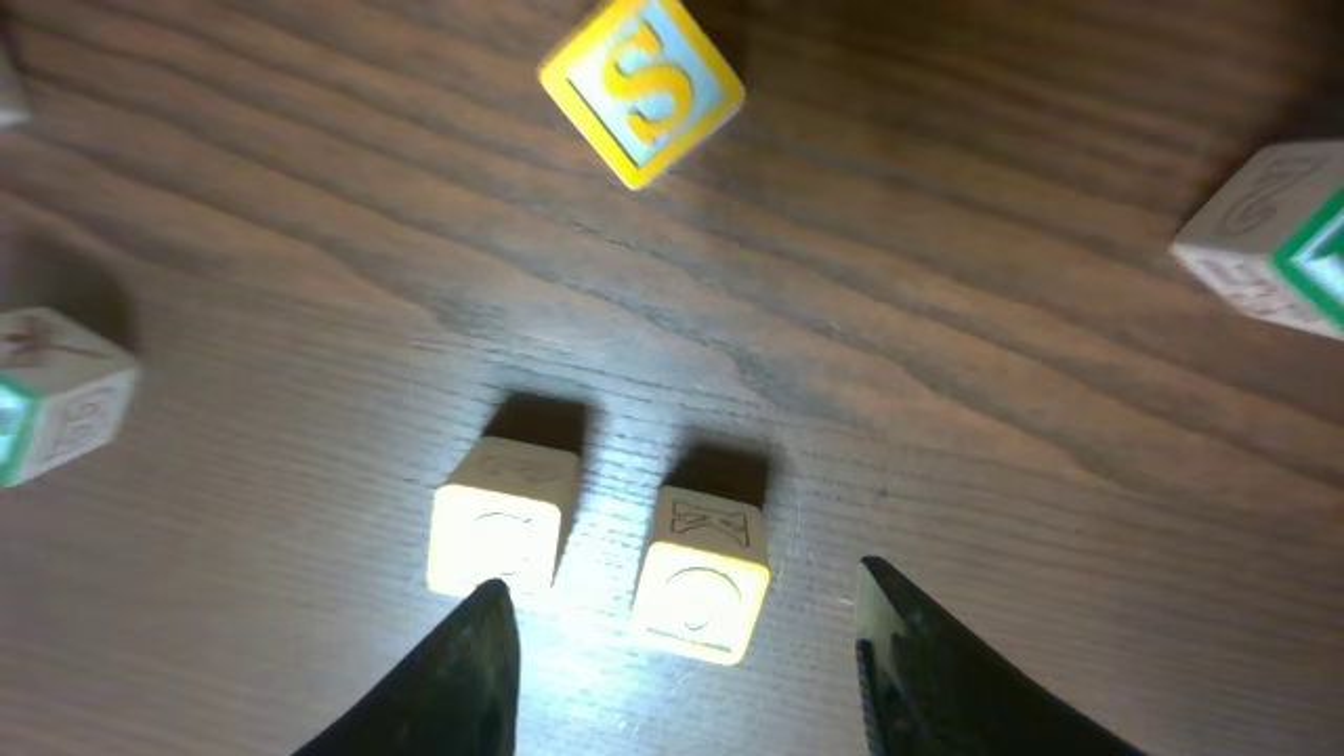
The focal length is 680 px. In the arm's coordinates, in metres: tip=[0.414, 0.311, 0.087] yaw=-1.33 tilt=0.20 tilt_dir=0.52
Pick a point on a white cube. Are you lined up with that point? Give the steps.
White cube: at (68, 370)
Going straight down, the gripper lands at: (685, 423)
Error right in the image ≈ -0.156 m
Error up in the image ≈ 0.016 m
Image right, in the arm's axes = (cos(yaw), sin(yaw)) = (cos(-1.33), sin(-1.33)) = (0.238, -0.971)
Image up, in the arm's axes = (-sin(yaw), cos(yaw)) = (0.971, 0.238)
Move = error right × image right + error up × image up = -0.156 × (0.238, -0.971) + 0.016 × (0.971, 0.238) = (-0.022, 0.155) m
Target = tip + move = (0.414, 0.311) + (-0.022, 0.155) = (0.392, 0.466) m
Distance to move = √((-0.022)² + 0.155²) = 0.157 m
Lined up (within 0.02 m)? 0.157 ≥ 0.02, so no
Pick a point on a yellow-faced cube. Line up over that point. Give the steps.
Yellow-faced cube: at (706, 565)
Going straight down, the gripper lands at: (685, 423)
Error right in the image ≈ 0.007 m
Error up in the image ≈ -0.026 m
Image right, in the arm's axes = (cos(yaw), sin(yaw)) = (cos(-1.33), sin(-1.33)) = (0.238, -0.971)
Image up, in the arm's axes = (-sin(yaw), cos(yaw)) = (0.971, 0.238)
Move = error right × image right + error up × image up = 0.007 × (0.238, -0.971) + (-0.026) × (0.971, 0.238) = (-0.024, -0.013) m
Target = tip + move = (0.414, 0.311) + (-0.024, -0.013) = (0.390, 0.298) m
Distance to move = √((-0.024)² + (-0.013)²) = 0.027 m
Lined up to begin with (within 0.02 m)? 0.027 ≥ 0.02, so no
